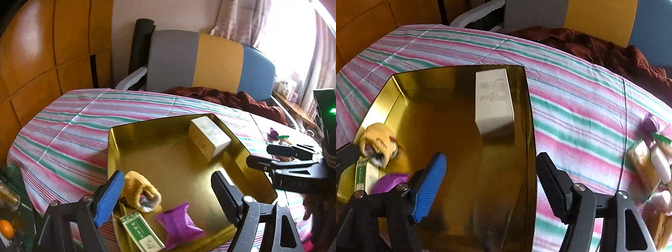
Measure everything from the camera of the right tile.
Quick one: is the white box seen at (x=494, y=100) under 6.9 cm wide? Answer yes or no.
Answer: Yes
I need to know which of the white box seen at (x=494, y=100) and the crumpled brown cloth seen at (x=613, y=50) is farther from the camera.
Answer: crumpled brown cloth
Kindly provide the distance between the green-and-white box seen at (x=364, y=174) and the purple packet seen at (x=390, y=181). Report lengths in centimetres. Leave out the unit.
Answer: 5.7
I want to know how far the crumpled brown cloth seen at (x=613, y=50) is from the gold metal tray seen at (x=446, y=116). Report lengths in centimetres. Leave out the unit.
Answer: 75.1
